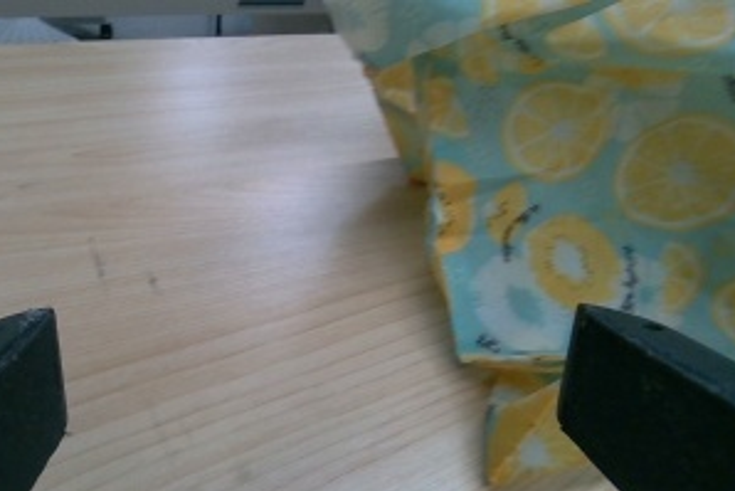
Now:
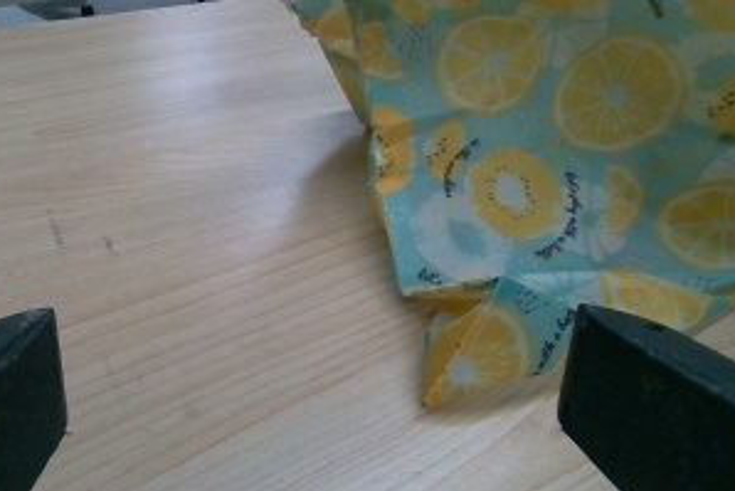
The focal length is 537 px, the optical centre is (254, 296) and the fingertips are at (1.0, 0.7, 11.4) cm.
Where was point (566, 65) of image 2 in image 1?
[632, 139]
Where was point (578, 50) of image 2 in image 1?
[645, 126]
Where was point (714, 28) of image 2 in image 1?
out of view
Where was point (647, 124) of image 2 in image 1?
[711, 205]
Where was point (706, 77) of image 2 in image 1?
out of view
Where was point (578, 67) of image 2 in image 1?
[643, 142]
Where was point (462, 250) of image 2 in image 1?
[521, 318]
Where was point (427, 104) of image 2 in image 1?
[491, 166]
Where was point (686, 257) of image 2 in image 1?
out of view
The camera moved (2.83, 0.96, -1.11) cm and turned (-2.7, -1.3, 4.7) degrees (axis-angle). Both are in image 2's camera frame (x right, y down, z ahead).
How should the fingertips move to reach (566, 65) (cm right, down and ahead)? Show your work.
Match in image 1: (632, 139)
Lens distortion: small
With the camera's turn undone = (632, 139) rotated by (2.7, 1.3, -4.7) degrees = (641, 76)
Shift in x = 641 − 566 = 75 px
Pixels from centre = 641 − 254 = 387 px
Depth = (focal length × move right − pixels from centre × move ahead) ÷ shift = (537 × 2.83 − 387 × (-1.11)) ÷ 75 = (1519.71 − (-429.57)) ÷ 75 = 1949.28 ÷ 75 = 26.0 cm
Right of the camera ≈ 15.3 cm
Down from the camera ≈ -11.3 cm
From the fingertips = (right, down, depth) − fingertips = (15.3, -11.3, 26.0) − (1.0, 0.7, 11.4) = (14.3, -12.0, 14.6) cm
If I closed now, would that point be between the fingertips? no
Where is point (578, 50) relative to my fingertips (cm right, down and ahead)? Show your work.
Match in image 1: (645, 126)
Lens distortion: small
With the camera's turn undone = (645, 126) rotated by (2.7, 1.3, -4.7) degrees = (654, 61)
Shift in x = 654 − 578 = 76 px
Pixels from centre = 654 − 254 = 400 px
Depth = (focal length × move right − pixels from centre × move ahead) ÷ shift = (537 × 2.83 − 400 × (-1.11)) ÷ 76 = (1519.71 − (-444)) ÷ 76 = 1963.71 ÷ 76 = 25.8 cm
Right of the camera ≈ 15.7 cm
Down from the camera ≈ -12.0 cm
From the fingertips = (right, down, depth) − fingertips = (15.7, -12.0, 25.8) − (1.0, 0.7, 11.4) = (14.7, -12.7, 14.4) cm
If I closed now, would that point be between the fingertips? no
